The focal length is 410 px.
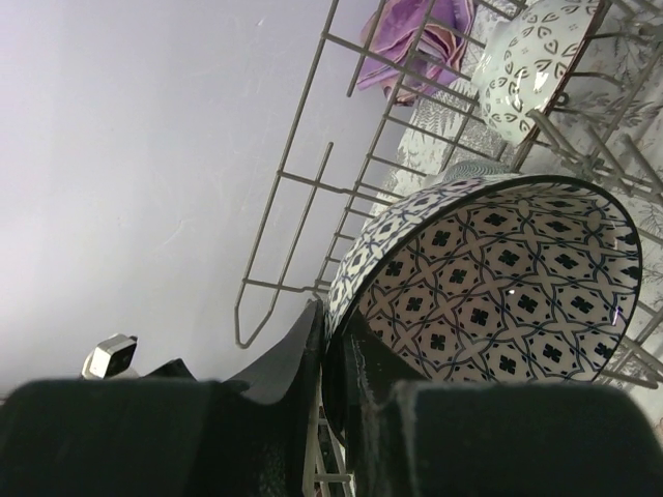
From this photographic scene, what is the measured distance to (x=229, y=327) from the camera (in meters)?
0.864

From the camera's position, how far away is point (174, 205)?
721 millimetres

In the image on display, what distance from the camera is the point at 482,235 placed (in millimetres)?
174

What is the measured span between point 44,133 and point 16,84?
72 mm

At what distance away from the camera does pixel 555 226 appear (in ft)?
0.523

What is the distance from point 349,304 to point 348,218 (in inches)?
27.31

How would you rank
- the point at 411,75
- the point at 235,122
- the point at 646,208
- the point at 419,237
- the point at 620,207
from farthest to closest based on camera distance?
1. the point at 235,122
2. the point at 411,75
3. the point at 646,208
4. the point at 419,237
5. the point at 620,207

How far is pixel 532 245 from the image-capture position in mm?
170

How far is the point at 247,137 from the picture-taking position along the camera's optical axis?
69.4cm

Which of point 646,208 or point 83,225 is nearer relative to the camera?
point 646,208

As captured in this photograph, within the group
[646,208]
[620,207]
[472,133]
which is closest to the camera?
[620,207]

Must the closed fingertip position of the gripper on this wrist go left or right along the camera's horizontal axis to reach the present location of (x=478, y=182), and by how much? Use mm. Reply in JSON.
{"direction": "right", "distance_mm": 44}

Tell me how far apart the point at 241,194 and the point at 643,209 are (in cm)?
59.9

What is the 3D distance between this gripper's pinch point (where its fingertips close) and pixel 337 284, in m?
0.021

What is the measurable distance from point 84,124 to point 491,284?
68.2cm

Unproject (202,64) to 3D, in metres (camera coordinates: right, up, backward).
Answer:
(-0.207, 0.295, -0.629)

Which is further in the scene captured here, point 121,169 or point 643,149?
point 121,169

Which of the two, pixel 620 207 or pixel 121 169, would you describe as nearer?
pixel 620 207

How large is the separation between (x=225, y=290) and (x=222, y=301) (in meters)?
0.028

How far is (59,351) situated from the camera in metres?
0.808

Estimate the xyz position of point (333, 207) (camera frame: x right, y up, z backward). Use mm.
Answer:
(-4, 88, -786)

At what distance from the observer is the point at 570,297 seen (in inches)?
6.65

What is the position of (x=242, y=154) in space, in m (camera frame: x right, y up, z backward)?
(-0.161, 0.172, -0.706)

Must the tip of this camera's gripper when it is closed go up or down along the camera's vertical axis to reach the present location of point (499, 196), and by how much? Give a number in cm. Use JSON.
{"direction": "up", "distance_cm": 4.1}

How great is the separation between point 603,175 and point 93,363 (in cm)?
55.5

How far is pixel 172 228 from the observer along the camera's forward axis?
0.740 metres

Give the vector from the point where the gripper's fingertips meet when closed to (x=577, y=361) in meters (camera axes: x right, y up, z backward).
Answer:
(0.100, -0.026, -0.016)
